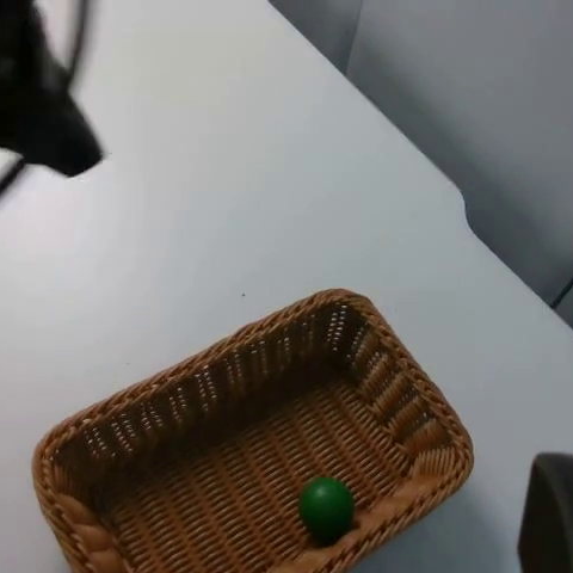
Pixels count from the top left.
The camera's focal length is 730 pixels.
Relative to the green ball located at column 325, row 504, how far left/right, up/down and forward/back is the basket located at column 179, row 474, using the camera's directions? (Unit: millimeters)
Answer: Left: 114 mm / up: 13 mm / forward: 38 mm.
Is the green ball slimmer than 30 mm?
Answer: No.
